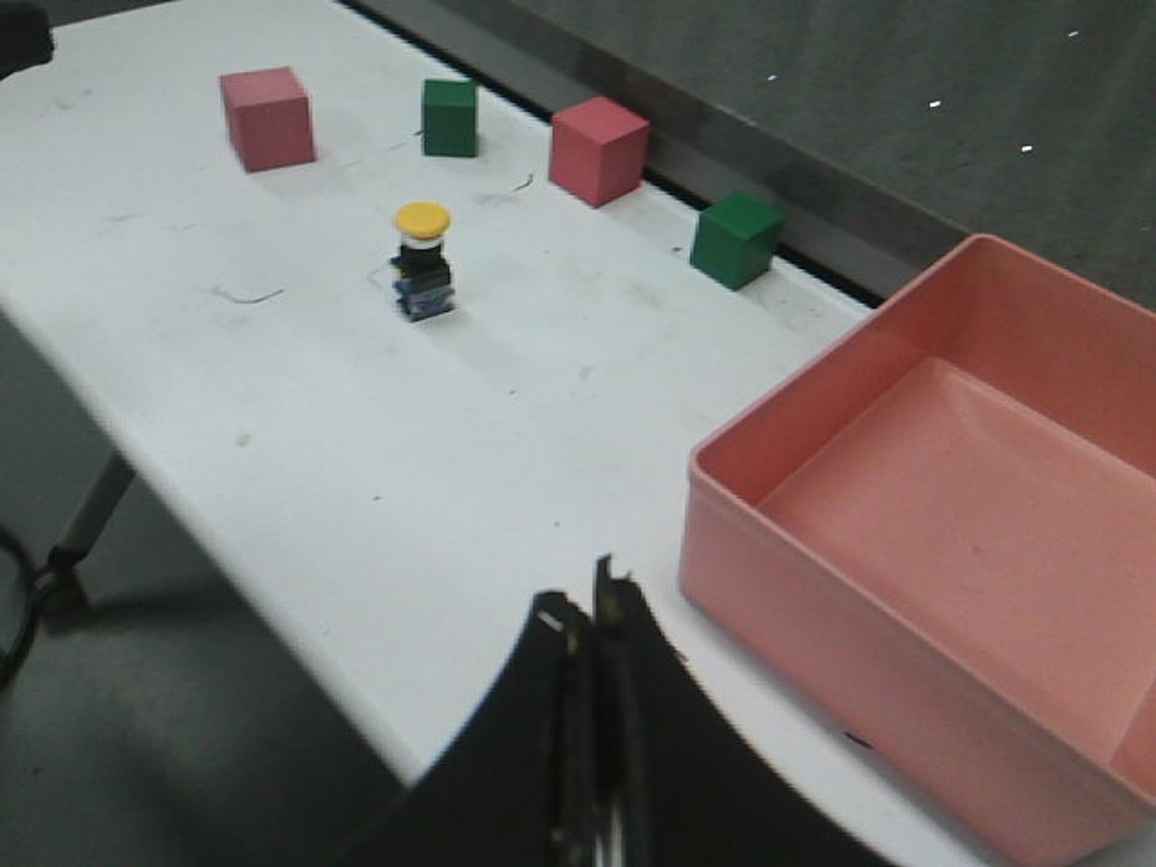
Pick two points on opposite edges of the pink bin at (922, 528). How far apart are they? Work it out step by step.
Physical size ≈ 29.0 cm
Edges: (918, 279), (918, 783)
Size in the image = 783 - 279 = 504 px
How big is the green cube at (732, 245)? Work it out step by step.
Physical size ≈ 6.8 cm
Edges: (720, 280), (750, 197)
Size in the image = √((750 - 720)² + (280 - 197)²) = 88 px
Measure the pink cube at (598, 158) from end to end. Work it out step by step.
Physical size ≈ 9.3 cm
Edges: (595, 204), (603, 98)
Size in the image = √((603 - 595)² + (204 - 98)²) = 106 px
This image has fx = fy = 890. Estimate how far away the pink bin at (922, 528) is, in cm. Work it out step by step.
Depth = focal length · physical size / size in the image = 890 · 29.0 / 504 = 51.2 cm
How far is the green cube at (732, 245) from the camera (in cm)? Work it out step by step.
Depth = focal length · physical size / size in the image = 890 · 6.8 / 88 = 68.8 cm
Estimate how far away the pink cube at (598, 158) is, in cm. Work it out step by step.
Depth = focal length · physical size / size in the image = 890 · 9.3 / 106 = 78.1 cm
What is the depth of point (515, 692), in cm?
8.6
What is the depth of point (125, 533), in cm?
135.9
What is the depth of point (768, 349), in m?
0.65
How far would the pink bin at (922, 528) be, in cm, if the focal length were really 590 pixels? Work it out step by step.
Depth = focal length · physical size / size in the image = 590 · 29.0 / 504 = 33.9 cm
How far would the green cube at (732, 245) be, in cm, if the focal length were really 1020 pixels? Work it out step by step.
Depth = focal length · physical size / size in the image = 1020 · 6.8 / 88 = 78.8 cm
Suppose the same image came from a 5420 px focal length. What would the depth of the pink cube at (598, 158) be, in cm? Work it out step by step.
Depth = focal length · physical size / size in the image = 5420 · 9.3 / 106 = 475.5 cm
